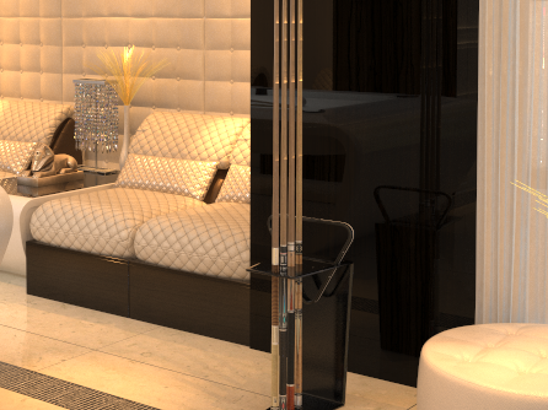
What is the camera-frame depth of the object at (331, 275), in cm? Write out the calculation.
Opposite edges: (269, 231), (354, 231)
True size across the line of sight ≈ 29.0 cm
Size in pixels = 354 − 269 = 85 px
Focal length ≈ 1090 px
Distance = focal length × true size / size in pixels = 1090 × 29.0 / 85 = 371.9 cm
